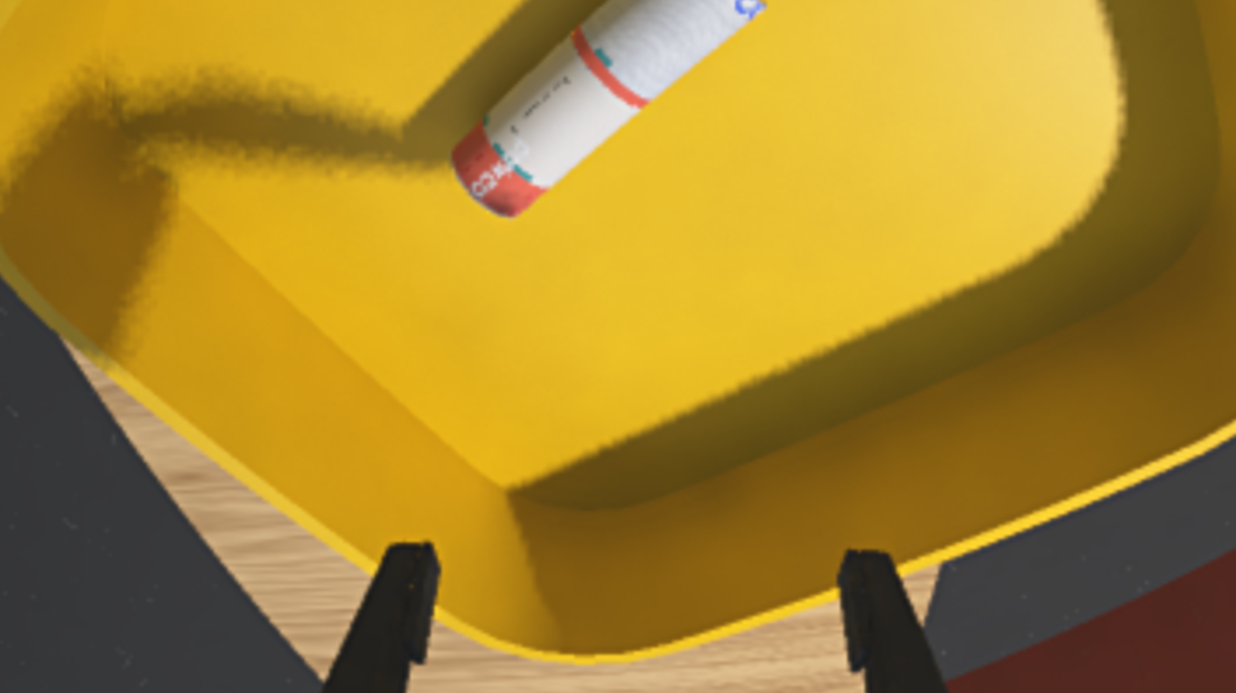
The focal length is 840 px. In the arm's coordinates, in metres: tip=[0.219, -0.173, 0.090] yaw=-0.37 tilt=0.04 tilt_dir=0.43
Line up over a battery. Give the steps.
Battery: at (603, 75)
Spot straight below the gripper: (634, 230)
Offset right in the image: about -0.006 m
Offset up in the image: about 0.049 m
Image right, in the arm's axes = (cos(yaw), sin(yaw)) = (cos(-0.37), sin(-0.37)) = (0.932, -0.362)
Image up, in the arm's axes = (-sin(yaw), cos(yaw)) = (0.362, 0.932)
Move = offset right * image right + offset up * image up = -0.006 * (0.932, -0.362) + 0.049 * (0.362, 0.932) = (0.012, 0.048) m
Target = tip + move = (0.219, -0.173) + (0.012, 0.048) = (0.231, -0.125) m
Length of the move = sqrt(0.012^2 + 0.048^2) = 0.049 m
Lined up before the move (within 0.02 m)? 0.049 >= 0.02, so no
